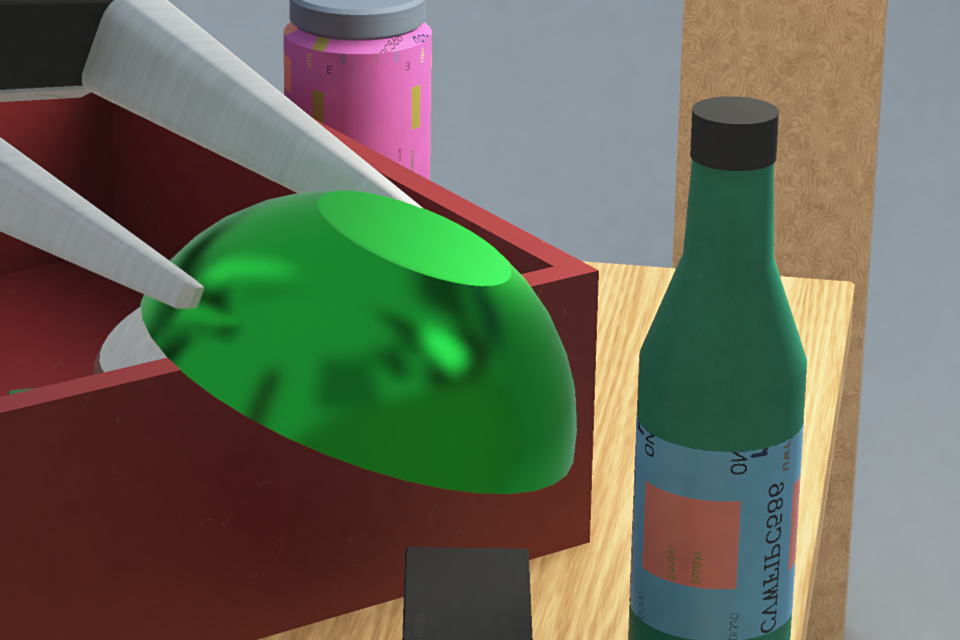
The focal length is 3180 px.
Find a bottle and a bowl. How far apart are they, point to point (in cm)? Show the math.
Bottle: pixel (720, 405), depth: about 110.7 cm
Bowl: pixel (377, 341), depth: about 54.5 cm
Gap in the image plane: about 10.5 cm
Depth gap = 110.7 - 54.5 = 56.2 cm
Distance = sqrt(gap in the image plane^2 + depth gap^2) = sqrt(10.5^2 + 56.2^2) = 57.2 cm
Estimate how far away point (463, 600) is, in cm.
116.9
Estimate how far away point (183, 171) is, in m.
1.513
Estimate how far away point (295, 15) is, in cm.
148.0
